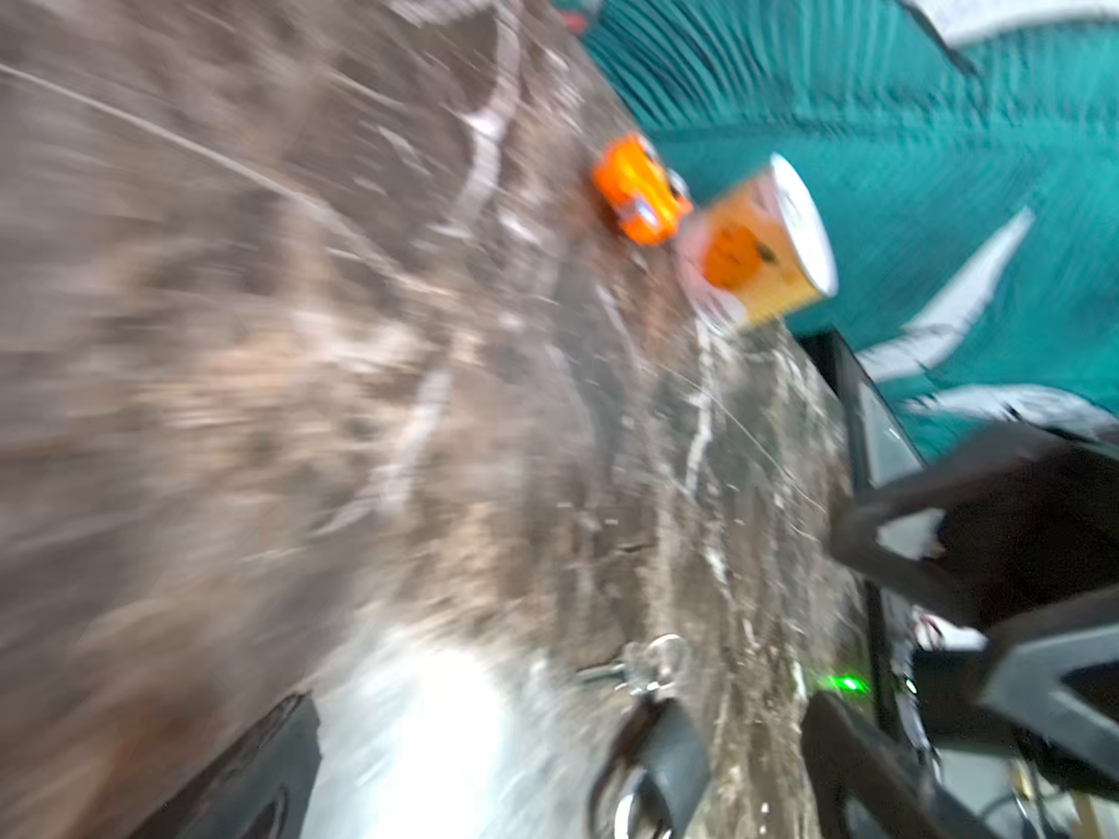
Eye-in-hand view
- Does the orange toy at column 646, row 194 come in narrower than 76 mm? Write 1 for yes and 0 for no.
- 1
- Express, in the camera's frame, the shift needed to bring the can at column 756, row 266 to the location of the orange toy at column 646, row 194: left/right, up/down, forward/back. A rough figure will do.
- left by 63 mm, up by 24 mm, back by 25 mm
